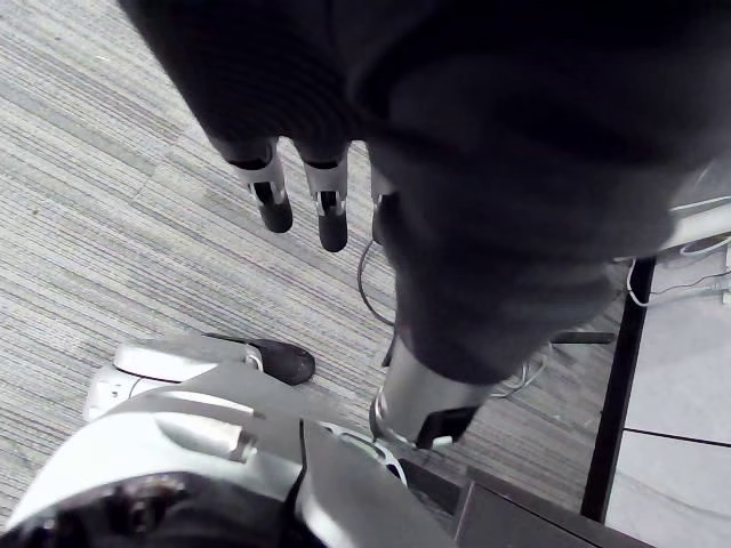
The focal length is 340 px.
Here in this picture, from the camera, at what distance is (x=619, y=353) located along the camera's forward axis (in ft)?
2.55

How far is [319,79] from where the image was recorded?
6.2 centimetres

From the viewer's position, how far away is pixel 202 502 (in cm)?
7.5

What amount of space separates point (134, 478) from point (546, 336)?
3.66 inches

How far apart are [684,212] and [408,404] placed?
89.7cm

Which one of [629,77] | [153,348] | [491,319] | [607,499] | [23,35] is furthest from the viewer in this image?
[607,499]

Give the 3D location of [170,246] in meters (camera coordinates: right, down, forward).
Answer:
(-0.323, -0.060, 0.540)

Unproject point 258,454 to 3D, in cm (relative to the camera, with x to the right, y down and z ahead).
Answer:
(-3.1, 4.5, 9.0)

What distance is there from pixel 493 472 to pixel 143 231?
734 mm

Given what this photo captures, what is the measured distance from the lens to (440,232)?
0.184 feet

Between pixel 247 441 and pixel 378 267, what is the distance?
56.4 cm

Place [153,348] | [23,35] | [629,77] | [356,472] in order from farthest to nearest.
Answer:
[23,35] > [153,348] > [356,472] > [629,77]

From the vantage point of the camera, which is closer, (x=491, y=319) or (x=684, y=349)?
(x=491, y=319)

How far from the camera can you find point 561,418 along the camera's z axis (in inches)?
28.10

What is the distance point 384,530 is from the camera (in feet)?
0.26

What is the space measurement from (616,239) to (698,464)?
2.568ft

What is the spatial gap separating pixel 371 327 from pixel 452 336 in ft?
1.83

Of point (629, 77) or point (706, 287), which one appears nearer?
point (629, 77)

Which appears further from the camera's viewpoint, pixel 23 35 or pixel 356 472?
pixel 23 35

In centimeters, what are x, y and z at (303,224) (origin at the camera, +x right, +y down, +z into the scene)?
(-13.2, -10.9, 62.3)

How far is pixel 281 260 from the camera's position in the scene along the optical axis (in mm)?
596

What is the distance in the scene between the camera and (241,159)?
11.8cm

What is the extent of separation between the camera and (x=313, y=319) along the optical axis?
59.3 cm
